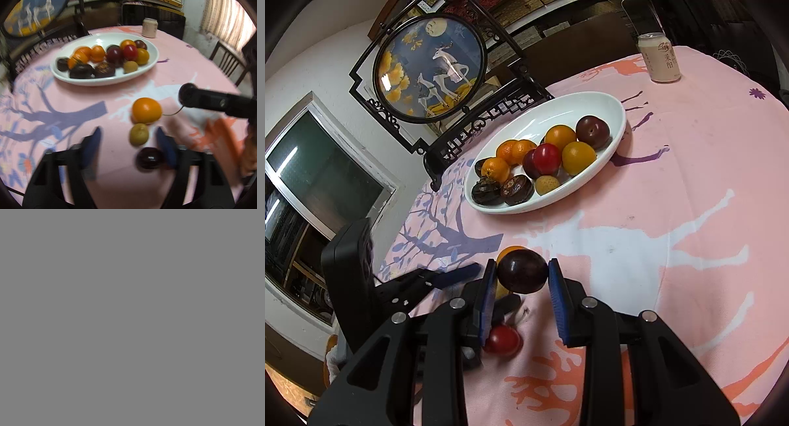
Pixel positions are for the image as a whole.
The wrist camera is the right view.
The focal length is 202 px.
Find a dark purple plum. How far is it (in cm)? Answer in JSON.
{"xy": [523, 275], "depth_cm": 11.1}
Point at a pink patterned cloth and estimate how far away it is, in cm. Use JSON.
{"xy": [691, 229], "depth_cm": 11.2}
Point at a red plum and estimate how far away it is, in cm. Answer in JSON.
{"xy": [503, 340], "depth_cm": 12.7}
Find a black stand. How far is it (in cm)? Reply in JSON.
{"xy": [429, 65], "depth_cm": 34.9}
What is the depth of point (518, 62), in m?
0.378
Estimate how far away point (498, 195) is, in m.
0.246
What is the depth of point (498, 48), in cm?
90.4
